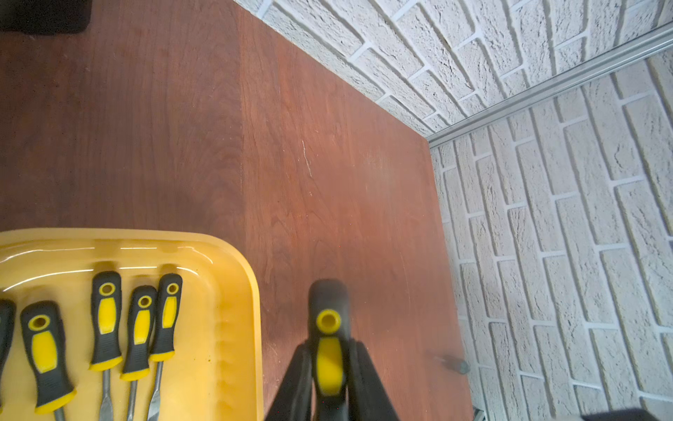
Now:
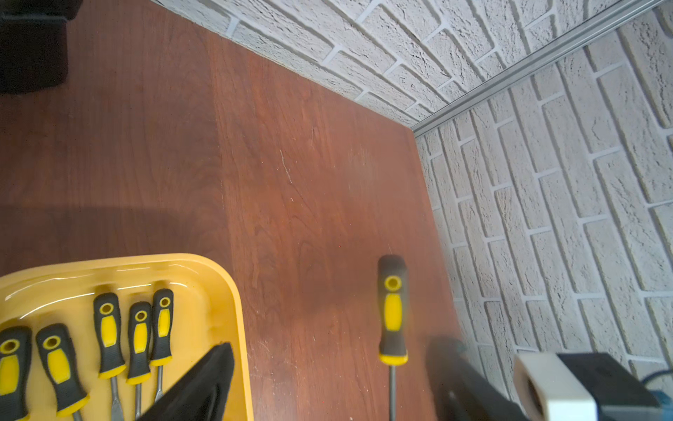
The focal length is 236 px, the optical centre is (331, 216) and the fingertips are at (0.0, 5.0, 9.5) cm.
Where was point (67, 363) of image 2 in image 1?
[55, 349]
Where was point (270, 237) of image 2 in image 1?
[286, 231]
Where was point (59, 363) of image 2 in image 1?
[45, 348]
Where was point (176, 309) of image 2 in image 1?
[183, 297]
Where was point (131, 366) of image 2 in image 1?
[128, 359]
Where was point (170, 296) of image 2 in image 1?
[179, 282]
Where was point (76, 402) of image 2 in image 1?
[61, 397]
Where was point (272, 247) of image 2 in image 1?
[287, 242]
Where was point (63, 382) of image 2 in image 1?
[48, 372]
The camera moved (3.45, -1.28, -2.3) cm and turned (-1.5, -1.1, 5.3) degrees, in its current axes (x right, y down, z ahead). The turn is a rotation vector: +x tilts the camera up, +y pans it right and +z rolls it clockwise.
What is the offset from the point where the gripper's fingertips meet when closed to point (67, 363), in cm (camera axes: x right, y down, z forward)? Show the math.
Match in image 1: (55, 349)
Lens distortion: small, but non-square pixels can throw off triangulation
Estimated depth ≈ 17.7 cm
Right of the camera ≈ -19.9 cm
Down from the camera ≈ 10.3 cm
From the fingertips = (right, down, depth) − fingertips = (-19.9, 10.3, 17.7) − (0.0, 5.0, 9.5) = (-19.9, 5.3, 8.2) cm
Would the fingertips close on that exact spot? no
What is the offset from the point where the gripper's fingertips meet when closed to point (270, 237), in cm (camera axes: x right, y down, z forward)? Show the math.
Match in image 1: (286, 231)
Lens distortion: small
Without the rotation = (286, 231) rotated by (1.5, 1.1, -5.3) degrees = (292, 229)
Parallax in x = 292 − 270 = 22 px
Pixels from centre = 292 − 331 = -39 px
Depth = (focal length × move right − pixels from centre × move ahead) ÷ parallax = (236 × 3.45 − (-39) × (-2.3)) ÷ 22 = (814.2 − 89.7) ÷ 22 = 724.5 ÷ 22 = 32.9 cm
Right of the camera ≈ -8.5 cm
Down from the camera ≈ 2.7 cm
From the fingertips = (right, down, depth) − fingertips = (-8.5, 2.7, 32.9) − (0.0, 5.0, 9.5) = (-8.5, -2.3, 23.4) cm
Would the fingertips close on that exact spot? no
